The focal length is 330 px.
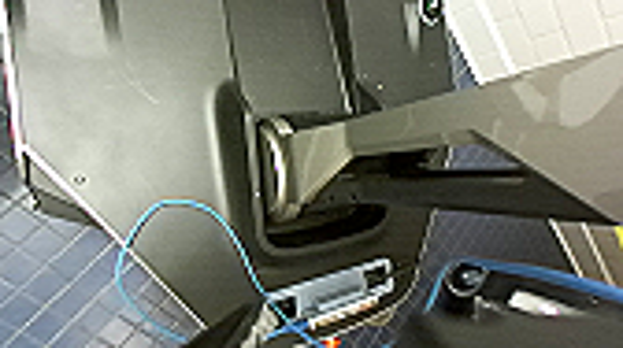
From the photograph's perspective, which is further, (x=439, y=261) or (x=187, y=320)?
(x=439, y=261)

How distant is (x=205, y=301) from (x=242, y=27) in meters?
0.37

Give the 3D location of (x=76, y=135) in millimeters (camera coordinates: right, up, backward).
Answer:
(-240, 50, -344)

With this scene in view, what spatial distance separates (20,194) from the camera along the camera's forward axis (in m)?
0.59

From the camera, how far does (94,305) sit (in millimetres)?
651

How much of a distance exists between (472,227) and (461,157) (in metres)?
0.26

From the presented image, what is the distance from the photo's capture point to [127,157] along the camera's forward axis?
0.36 metres

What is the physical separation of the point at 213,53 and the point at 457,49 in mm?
868

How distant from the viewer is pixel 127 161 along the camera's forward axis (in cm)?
36.3

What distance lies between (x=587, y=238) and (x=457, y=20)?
3.417ft

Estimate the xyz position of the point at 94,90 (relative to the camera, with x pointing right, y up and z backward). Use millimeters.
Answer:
(-228, 99, -355)

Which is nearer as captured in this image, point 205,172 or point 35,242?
point 205,172

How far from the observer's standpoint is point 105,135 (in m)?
0.36

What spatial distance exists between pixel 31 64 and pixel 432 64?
0.57 metres

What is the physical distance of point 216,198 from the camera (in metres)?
0.40

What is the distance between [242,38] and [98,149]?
0.807ft

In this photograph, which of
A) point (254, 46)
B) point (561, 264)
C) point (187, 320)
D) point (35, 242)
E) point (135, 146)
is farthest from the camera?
point (561, 264)

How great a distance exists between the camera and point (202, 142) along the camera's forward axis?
0.40 m

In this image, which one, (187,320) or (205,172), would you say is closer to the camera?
(205,172)

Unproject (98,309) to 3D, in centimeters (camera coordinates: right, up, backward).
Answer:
(-41.3, -25.1, -65.4)

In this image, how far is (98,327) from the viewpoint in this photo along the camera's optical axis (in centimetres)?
65.7

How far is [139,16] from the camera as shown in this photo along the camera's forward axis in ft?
1.24

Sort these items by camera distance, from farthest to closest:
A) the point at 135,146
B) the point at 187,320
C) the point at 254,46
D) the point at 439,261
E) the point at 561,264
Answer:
the point at 561,264 > the point at 439,261 > the point at 187,320 > the point at 254,46 > the point at 135,146
